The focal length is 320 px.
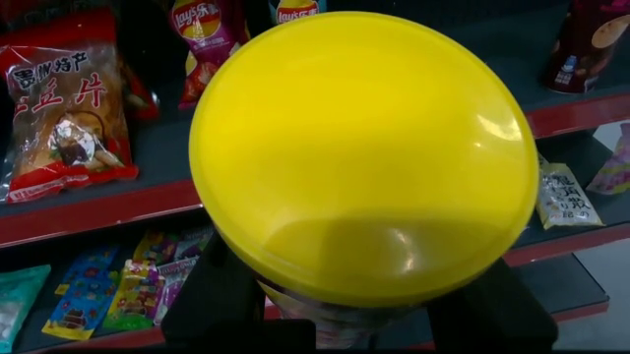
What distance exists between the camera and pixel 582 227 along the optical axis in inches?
29.61

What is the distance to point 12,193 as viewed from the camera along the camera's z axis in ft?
1.395

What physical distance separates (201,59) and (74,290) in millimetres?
680

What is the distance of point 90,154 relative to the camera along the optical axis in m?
0.412

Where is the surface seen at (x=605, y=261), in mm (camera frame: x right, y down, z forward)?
(1059, 278, 1183)

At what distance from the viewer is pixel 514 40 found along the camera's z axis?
0.559m

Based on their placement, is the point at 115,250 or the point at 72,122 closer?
the point at 72,122

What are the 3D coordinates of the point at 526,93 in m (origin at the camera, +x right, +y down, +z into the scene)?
(0.301, -0.133, 0.461)

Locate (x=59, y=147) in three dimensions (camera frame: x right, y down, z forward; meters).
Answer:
(-0.341, -0.050, 0.416)

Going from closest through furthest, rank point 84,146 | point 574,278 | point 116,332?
point 84,146 → point 116,332 → point 574,278

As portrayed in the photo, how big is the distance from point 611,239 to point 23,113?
1176 millimetres

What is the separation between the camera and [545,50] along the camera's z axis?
1.737 ft

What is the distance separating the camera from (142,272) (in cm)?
77.3

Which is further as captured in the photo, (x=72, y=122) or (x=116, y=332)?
(x=116, y=332)

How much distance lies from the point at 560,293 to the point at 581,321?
11.6cm

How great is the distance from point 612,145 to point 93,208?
1190 millimetres

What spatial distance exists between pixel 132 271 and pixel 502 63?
2.948 feet

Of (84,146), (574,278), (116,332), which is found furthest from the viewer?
(574,278)

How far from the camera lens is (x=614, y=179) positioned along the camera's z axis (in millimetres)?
782

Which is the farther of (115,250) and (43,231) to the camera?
(115,250)

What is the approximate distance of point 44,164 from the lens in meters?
0.417

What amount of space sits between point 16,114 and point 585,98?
785 mm

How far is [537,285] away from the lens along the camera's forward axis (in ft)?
3.542
